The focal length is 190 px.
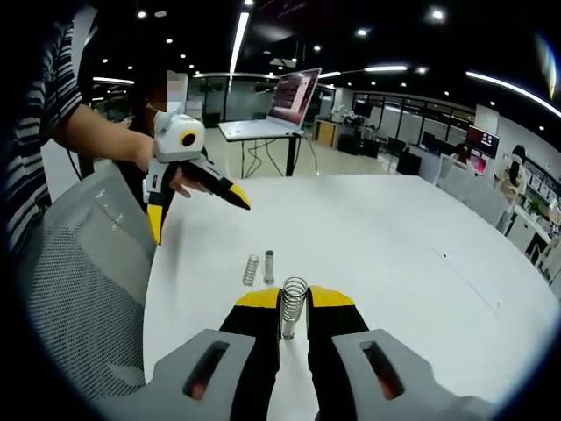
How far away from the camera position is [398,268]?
0.961 ft

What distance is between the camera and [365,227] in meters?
0.410

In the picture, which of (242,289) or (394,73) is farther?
(394,73)

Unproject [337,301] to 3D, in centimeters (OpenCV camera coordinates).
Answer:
(2.6, 4.8, 8.5)

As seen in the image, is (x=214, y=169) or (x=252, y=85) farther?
(x=252, y=85)

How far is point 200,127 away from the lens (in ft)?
0.757

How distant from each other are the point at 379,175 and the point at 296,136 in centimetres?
46.9

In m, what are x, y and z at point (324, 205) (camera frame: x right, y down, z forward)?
(0.098, -0.008, 0.485)

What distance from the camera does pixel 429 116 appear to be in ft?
10.896

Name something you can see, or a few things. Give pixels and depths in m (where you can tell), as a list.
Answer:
- pin (287, 328): 0.167 m
- grey mesh chair (79, 289)

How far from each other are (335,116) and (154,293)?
17.760 feet

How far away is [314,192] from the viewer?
55.3cm

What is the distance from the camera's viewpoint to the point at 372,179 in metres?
0.747

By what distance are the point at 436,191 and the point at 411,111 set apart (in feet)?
15.254

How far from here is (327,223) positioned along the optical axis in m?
0.414

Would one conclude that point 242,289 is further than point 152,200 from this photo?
Yes

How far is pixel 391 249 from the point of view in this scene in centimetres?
34.3

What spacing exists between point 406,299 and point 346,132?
4883mm
